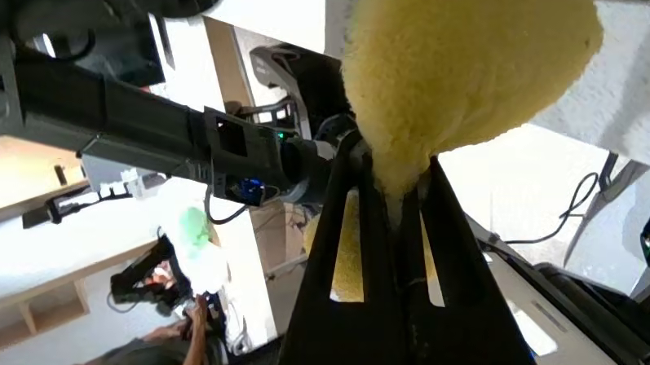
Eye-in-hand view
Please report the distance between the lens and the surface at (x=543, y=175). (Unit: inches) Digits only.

62.1

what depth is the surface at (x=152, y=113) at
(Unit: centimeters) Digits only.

49.9

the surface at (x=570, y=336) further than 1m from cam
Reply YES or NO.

NO.

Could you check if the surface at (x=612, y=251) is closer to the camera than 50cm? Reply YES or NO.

NO.

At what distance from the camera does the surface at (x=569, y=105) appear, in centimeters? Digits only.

36.0

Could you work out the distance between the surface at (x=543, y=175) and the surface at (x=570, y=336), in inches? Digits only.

47.3

